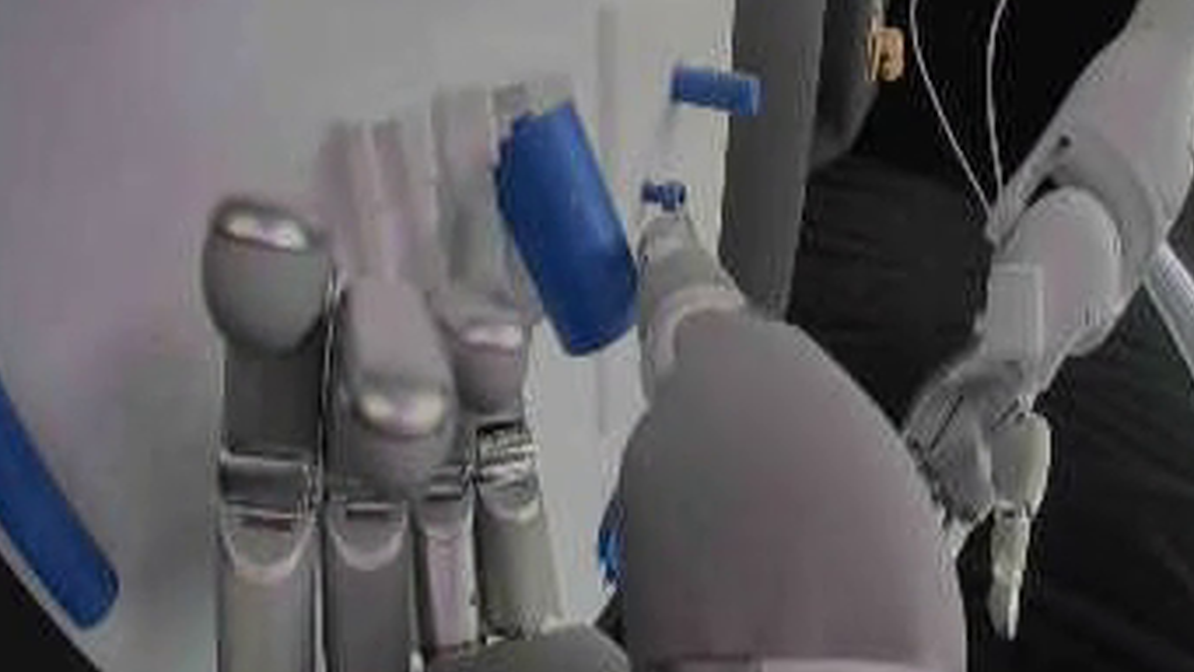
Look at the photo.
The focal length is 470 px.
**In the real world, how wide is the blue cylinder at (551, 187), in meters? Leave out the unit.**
0.030

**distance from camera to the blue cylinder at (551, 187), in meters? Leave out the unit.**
0.130

